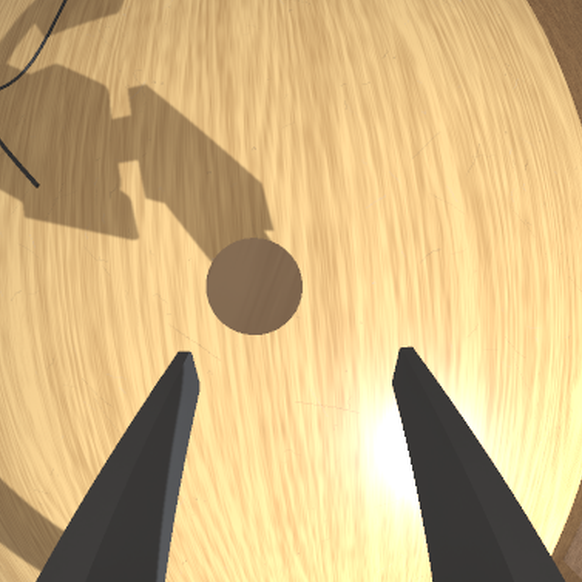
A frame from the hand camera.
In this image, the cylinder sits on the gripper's left.
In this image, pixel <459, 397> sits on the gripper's right.
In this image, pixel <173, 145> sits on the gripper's left.
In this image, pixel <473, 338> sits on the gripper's right.
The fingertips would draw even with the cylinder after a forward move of 14 millimeters.
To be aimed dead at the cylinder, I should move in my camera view up.
